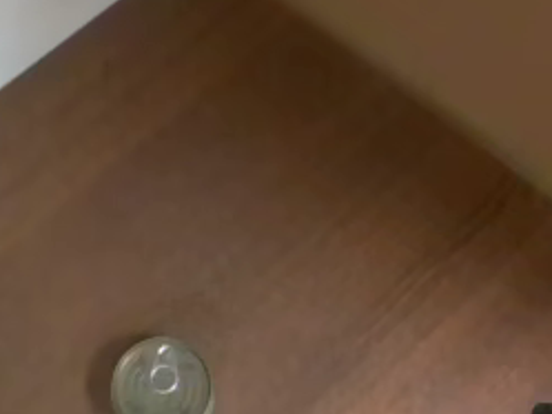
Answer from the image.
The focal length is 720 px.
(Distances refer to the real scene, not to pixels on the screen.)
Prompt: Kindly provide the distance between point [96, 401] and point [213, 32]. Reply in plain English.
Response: ~37.3 cm

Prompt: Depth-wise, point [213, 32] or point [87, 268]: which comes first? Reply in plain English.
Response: Point [87, 268], it seems.

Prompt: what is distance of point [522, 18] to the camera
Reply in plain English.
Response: The depth is 53.1 cm.

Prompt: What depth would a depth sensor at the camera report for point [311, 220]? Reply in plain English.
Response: Roughly 62.7 cm from the viewpoint.

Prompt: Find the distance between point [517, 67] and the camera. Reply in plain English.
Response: That's 56.7 cm.

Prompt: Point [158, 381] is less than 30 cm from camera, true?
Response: no

